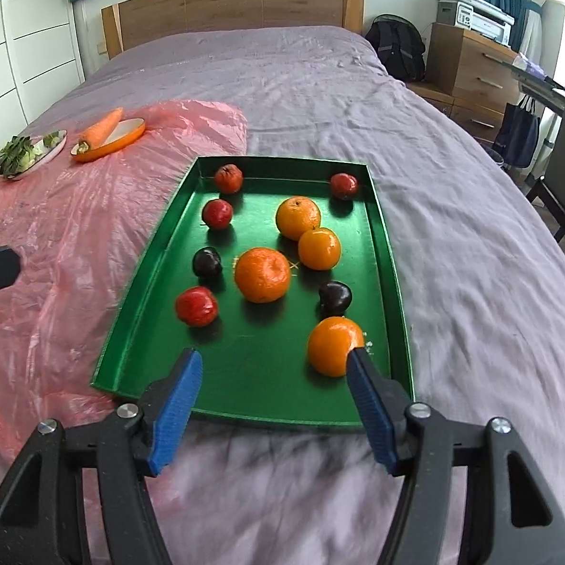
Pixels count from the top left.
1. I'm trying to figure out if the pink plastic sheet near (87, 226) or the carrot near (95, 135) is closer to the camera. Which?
The pink plastic sheet
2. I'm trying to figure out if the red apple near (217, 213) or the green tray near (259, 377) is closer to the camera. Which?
The green tray
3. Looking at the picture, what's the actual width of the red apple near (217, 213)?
31 millimetres
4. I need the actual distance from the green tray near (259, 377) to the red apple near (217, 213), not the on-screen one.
165 millimetres
